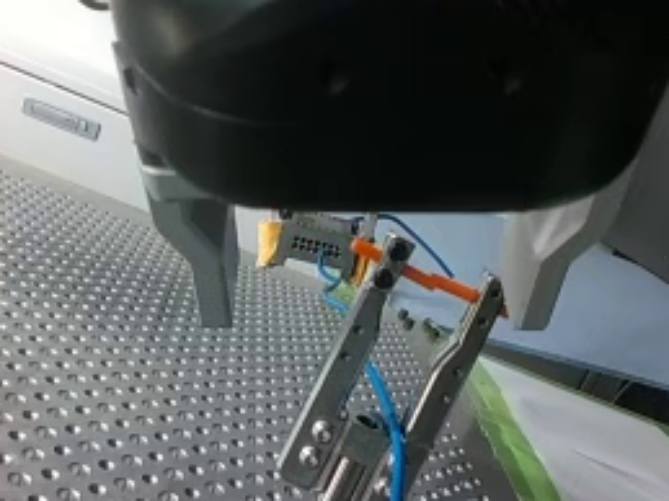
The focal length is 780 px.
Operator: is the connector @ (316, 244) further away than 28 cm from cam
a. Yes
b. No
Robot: a. Yes
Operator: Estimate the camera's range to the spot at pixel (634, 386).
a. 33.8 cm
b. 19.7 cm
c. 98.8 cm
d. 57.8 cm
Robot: c. 98.8 cm
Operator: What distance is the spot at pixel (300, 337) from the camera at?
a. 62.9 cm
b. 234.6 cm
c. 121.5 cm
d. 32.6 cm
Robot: a. 62.9 cm
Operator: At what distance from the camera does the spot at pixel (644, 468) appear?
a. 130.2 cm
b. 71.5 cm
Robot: b. 71.5 cm
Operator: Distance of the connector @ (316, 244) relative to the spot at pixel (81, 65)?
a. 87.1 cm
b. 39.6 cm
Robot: a. 87.1 cm
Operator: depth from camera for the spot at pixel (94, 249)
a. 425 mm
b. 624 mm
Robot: b. 624 mm
